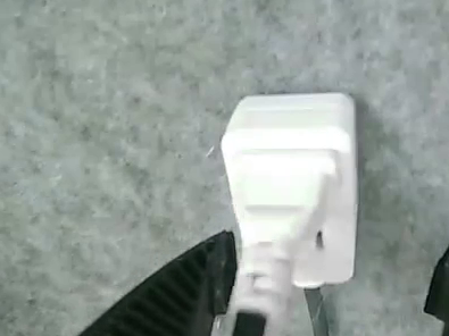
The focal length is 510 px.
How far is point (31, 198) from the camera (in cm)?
16.7
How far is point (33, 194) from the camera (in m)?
0.17
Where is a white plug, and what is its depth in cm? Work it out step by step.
Location: (288, 145)
Edges: (233, 207), (356, 201)
Size in pixels = sqrt((356 - 233)**2 + (207 - 201)**2) = 123 px
True size ~ 2.9 cm
Depth = focal length * true size / size in pixels = 510 * 2.9 / 123 = 12.0 cm
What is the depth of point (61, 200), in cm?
16.5
